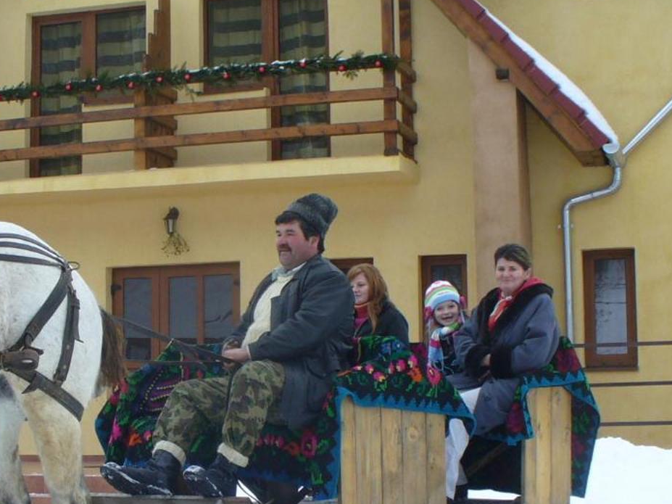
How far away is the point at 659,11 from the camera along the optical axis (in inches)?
560

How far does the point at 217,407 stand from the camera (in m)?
6.84

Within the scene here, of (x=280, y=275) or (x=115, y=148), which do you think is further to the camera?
(x=115, y=148)

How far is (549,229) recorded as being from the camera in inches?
553

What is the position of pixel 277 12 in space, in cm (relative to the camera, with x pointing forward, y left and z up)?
(1482, 63, 257)

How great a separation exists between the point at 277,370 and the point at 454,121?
8.11 meters

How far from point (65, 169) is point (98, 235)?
1003mm

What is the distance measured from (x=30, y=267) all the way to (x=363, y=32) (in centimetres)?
885

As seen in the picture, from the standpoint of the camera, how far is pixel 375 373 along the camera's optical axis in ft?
21.7

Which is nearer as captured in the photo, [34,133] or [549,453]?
[549,453]

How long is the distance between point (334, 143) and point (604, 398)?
12.3 feet

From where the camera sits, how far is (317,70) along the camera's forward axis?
1330cm

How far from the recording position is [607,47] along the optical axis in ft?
47.0

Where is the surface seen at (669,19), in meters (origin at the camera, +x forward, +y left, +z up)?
(14.18, -3.29, 2.31)

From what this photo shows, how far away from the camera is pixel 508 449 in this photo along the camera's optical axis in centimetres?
783

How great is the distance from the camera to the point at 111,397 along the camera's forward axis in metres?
7.19

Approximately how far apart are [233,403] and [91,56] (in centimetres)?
956

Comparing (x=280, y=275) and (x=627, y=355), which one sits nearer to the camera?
(x=280, y=275)

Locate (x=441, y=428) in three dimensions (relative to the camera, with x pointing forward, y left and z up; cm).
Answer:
(711, -54, -90)

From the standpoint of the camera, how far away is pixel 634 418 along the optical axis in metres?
13.9

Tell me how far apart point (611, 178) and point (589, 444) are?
6.50 meters
